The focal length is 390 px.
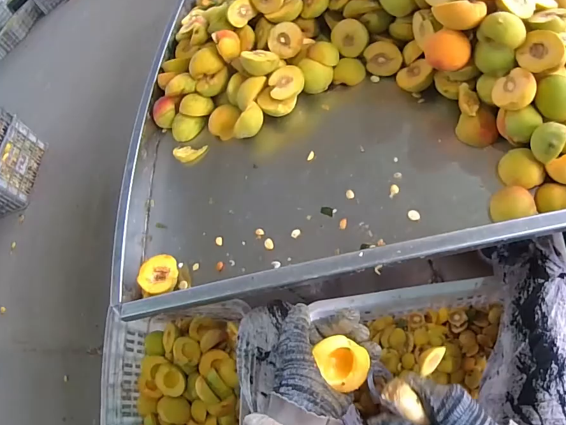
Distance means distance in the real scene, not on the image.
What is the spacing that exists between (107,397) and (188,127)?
1.761 feet

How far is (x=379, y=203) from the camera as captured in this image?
0.489 metres

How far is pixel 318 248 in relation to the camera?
492 mm

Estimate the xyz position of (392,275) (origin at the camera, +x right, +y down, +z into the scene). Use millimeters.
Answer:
(239, 137, 827)

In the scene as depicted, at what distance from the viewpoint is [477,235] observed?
374 mm

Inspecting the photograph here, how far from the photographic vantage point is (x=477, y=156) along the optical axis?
18.56 inches

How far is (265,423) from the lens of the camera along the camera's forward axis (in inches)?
12.04

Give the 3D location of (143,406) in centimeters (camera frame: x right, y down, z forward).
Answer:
(-32.6, 38.6, 73.6)

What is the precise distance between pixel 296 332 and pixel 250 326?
0.568 ft

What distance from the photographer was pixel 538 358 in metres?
0.345

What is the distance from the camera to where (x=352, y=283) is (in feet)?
2.501

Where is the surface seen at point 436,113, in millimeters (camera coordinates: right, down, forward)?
(215, -149, 532)

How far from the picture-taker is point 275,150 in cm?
59.3

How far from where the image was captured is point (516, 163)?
0.419 meters
